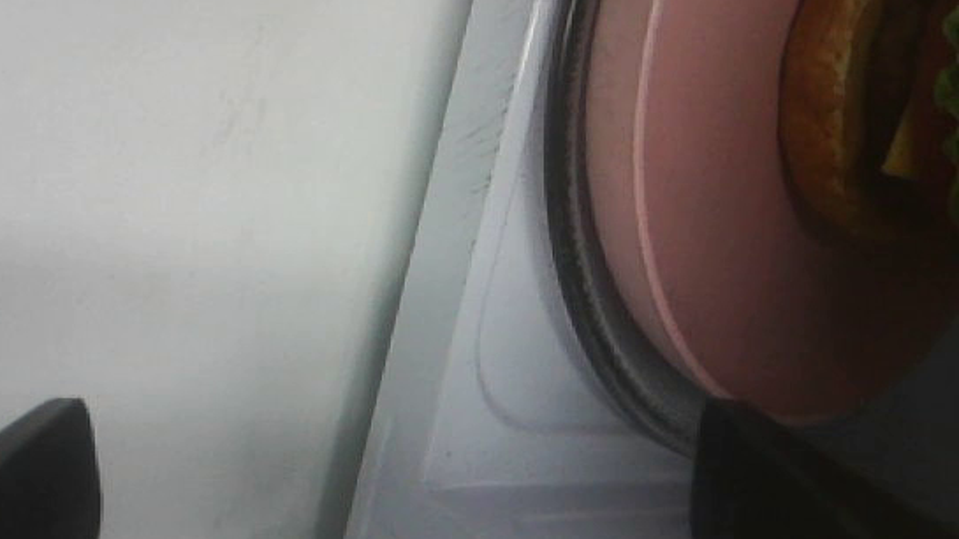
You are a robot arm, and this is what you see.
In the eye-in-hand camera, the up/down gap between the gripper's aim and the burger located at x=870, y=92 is 0.7 inches up.
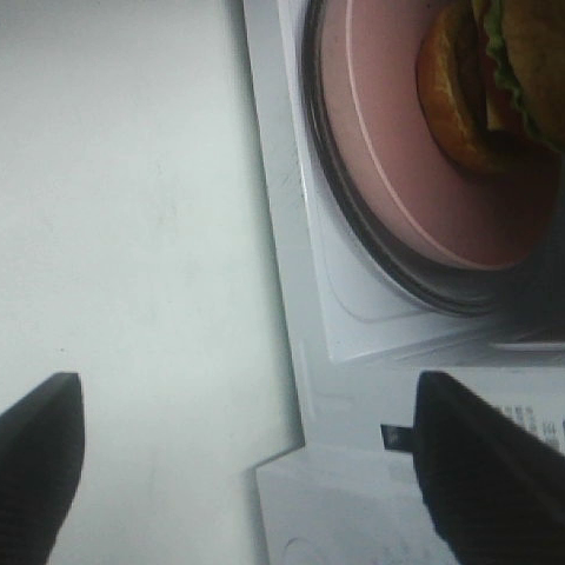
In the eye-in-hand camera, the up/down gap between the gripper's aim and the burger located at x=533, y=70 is 2.2 inches up.
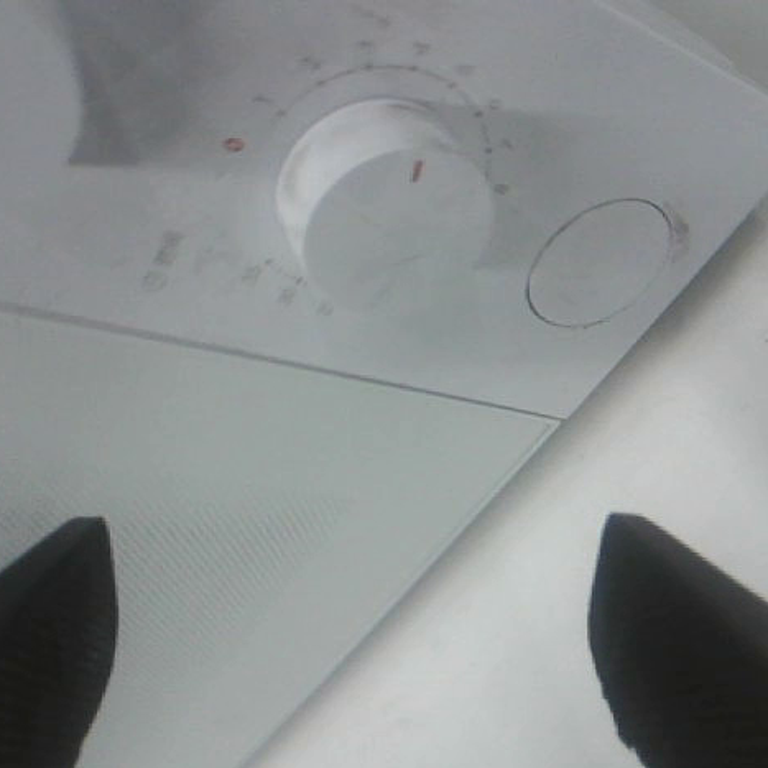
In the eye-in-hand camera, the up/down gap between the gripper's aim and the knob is 1.9 inches up.
